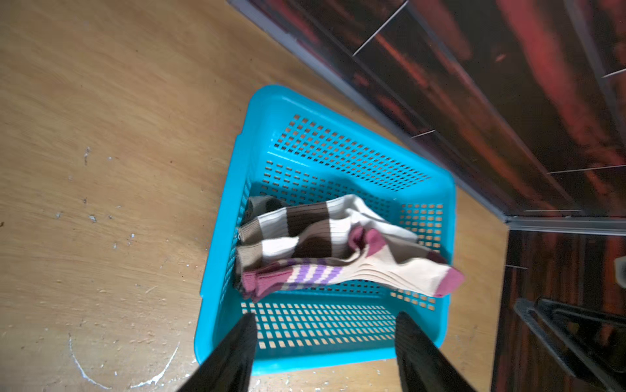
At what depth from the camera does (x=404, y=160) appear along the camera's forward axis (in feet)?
1.049

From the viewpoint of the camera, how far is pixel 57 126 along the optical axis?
0.717ft

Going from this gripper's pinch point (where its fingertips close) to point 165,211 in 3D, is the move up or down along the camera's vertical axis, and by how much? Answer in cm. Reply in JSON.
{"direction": "up", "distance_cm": 3.4}

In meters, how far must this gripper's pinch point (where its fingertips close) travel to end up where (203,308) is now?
0.137

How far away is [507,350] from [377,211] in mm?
638

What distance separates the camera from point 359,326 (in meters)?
0.307

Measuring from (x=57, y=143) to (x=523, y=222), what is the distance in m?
1.029

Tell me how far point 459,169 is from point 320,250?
45.5 centimetres

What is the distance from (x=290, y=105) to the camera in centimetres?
23.5

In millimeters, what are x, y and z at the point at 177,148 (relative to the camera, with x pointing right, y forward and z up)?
(-172, 269, 56)

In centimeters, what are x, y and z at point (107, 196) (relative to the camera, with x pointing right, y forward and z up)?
(-22.4, 23.3, 0.0)

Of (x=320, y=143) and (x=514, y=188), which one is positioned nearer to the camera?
(x=320, y=143)

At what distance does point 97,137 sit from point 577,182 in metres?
0.831

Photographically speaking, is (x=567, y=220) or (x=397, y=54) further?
(x=567, y=220)

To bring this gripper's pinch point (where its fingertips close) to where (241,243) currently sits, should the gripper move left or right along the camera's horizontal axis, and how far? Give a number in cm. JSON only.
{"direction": "left", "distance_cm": 8.8}

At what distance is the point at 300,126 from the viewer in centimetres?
26.6

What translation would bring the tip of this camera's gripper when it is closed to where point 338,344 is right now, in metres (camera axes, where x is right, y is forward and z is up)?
(0.024, 0.166, -0.114)

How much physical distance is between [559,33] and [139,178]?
49.7cm

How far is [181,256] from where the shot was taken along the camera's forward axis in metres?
0.264

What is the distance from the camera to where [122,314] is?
235 millimetres

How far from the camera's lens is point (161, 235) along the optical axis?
0.255 m

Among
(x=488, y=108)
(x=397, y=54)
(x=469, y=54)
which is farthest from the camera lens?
(x=488, y=108)

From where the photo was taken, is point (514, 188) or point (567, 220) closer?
point (514, 188)

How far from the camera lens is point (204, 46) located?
0.292 meters

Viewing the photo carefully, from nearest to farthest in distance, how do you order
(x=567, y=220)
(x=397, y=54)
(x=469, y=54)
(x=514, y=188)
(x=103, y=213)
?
(x=103, y=213)
(x=469, y=54)
(x=397, y=54)
(x=514, y=188)
(x=567, y=220)

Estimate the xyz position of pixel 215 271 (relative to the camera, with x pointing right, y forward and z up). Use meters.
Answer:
(-0.089, 0.190, -0.060)

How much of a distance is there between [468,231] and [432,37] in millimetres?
494
